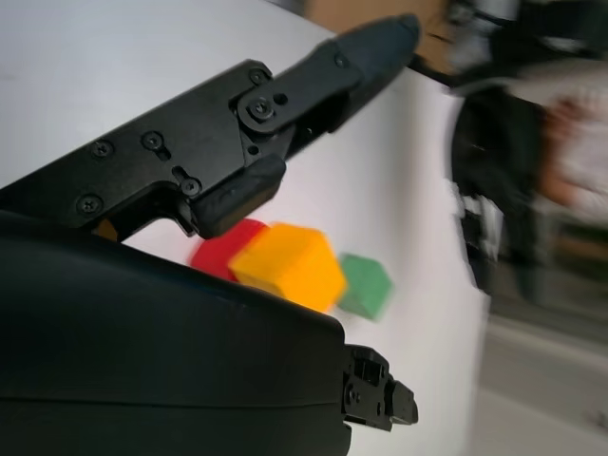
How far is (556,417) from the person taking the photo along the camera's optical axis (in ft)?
3.298

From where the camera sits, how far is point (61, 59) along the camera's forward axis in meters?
0.206

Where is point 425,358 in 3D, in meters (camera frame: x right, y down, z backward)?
(0.195, 0.224, -0.640)

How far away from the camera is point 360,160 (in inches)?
16.77

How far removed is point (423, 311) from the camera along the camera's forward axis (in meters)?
0.606

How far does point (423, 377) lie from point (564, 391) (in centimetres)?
73.3

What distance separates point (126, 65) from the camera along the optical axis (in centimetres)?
23.1

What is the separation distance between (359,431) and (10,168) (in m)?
0.499

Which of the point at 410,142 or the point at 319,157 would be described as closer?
the point at 319,157

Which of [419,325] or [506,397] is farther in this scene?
[506,397]

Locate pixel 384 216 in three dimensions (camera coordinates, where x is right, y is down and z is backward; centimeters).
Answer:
(9.2, -1.6, -47.7)

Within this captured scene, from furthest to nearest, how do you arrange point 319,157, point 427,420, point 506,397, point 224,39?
point 506,397 > point 427,420 > point 319,157 > point 224,39

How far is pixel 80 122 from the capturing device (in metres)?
0.214

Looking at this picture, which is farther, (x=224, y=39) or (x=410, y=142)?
(x=410, y=142)

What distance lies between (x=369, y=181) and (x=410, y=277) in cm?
19.0

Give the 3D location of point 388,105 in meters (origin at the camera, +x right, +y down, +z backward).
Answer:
(0.094, -0.151, -0.458)

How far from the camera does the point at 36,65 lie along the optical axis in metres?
0.198

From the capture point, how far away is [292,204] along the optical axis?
0.350 m

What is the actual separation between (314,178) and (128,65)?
189 millimetres

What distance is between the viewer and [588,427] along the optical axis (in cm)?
96.8

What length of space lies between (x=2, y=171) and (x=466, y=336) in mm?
816

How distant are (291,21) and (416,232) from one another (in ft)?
1.107

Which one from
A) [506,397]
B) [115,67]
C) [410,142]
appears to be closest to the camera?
[115,67]
